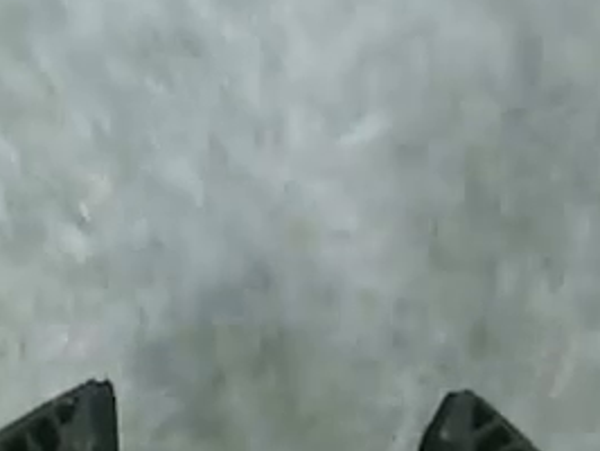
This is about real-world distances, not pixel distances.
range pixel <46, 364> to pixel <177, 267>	26 millimeters.
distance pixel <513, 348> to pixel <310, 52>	68 millimeters.
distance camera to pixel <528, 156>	188 millimeters.
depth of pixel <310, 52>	170 millimeters.
